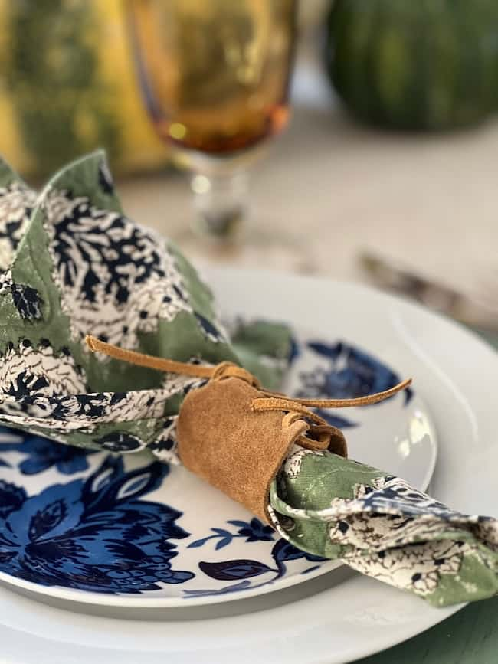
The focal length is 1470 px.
How wide does the hand have to open to take the brown leather napkin ring at pixel column 242, row 426 (cm)? 4.1 cm
Estimate depth: the leather tie knot at pixel column 234, row 374. Use cm. 54.0 cm
